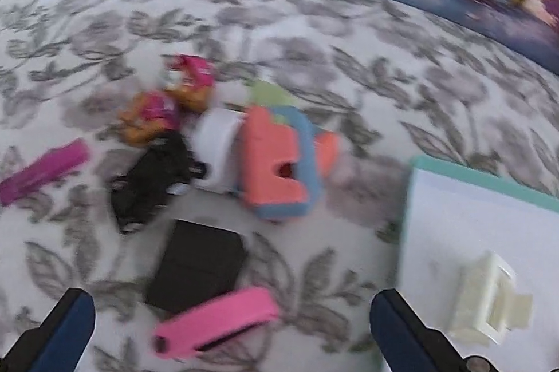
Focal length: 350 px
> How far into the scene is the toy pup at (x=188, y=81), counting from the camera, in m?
0.242 m.
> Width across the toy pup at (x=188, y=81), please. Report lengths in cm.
3.8 cm.
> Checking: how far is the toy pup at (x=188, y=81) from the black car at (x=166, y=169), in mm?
87 mm.
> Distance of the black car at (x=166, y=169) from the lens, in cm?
18.8 cm.
